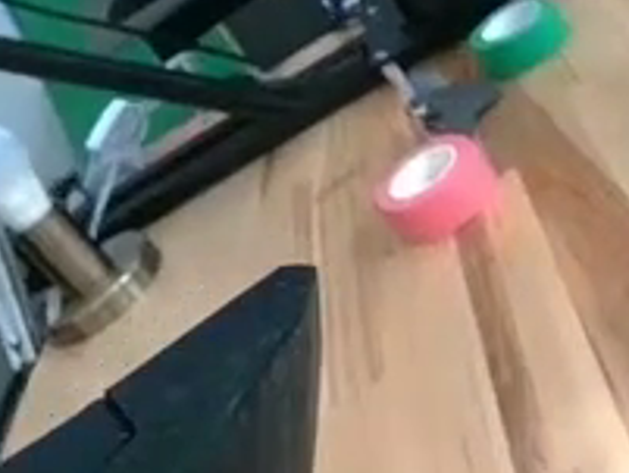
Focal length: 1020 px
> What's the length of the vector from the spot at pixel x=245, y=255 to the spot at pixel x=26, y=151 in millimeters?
It's about 169 mm.
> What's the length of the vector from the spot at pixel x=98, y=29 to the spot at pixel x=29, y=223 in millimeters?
It's about 545 mm.
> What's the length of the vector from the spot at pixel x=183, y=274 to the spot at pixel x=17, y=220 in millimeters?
It's about 115 mm.
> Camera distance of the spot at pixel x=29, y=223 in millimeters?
Estimated at 709 mm.
